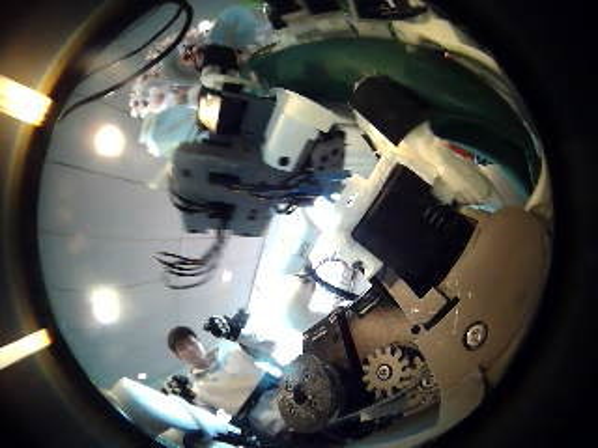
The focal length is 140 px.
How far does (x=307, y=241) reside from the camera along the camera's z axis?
357 mm

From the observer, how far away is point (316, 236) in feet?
1.161
